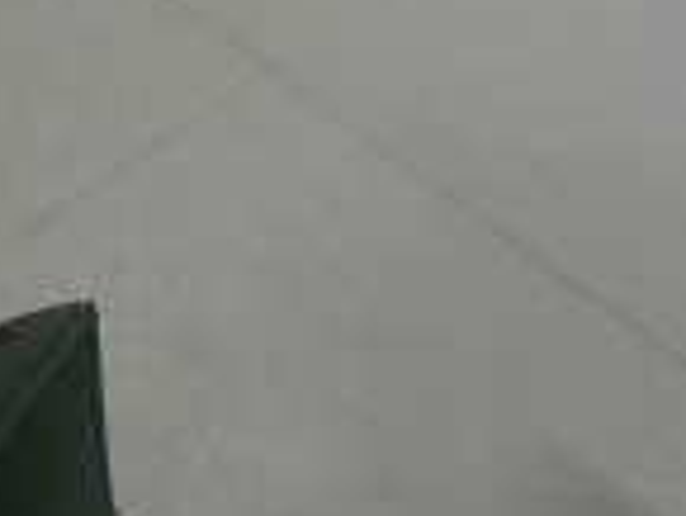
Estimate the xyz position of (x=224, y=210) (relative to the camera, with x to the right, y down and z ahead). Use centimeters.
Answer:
(-1.8, -0.7, 15.5)

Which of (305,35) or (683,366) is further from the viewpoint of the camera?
(305,35)

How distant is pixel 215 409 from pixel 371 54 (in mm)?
71

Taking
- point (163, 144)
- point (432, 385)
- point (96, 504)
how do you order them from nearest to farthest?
point (96, 504), point (432, 385), point (163, 144)

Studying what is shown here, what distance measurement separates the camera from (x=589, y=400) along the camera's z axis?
0.444ft

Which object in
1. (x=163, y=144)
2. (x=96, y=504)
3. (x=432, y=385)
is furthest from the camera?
(x=163, y=144)

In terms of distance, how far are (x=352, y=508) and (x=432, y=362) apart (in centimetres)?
2.4

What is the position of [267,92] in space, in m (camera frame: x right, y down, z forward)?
(-0.012, -0.027, 0.170)

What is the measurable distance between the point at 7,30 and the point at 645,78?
0.357ft

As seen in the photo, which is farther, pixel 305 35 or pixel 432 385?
pixel 305 35

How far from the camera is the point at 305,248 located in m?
0.15

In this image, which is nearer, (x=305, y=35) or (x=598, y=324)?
(x=598, y=324)

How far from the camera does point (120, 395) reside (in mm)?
136

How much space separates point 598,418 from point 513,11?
80 millimetres

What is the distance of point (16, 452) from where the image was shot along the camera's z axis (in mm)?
75

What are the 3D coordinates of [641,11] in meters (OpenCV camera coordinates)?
(0.052, -0.043, 0.182)

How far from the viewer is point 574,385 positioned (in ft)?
0.45

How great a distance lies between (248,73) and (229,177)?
2.3 centimetres

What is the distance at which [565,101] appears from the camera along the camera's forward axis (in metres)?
0.17

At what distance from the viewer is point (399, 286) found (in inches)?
5.76

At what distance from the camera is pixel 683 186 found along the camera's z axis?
0.517ft

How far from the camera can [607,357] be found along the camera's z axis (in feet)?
0.46

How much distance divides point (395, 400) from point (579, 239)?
0.04m
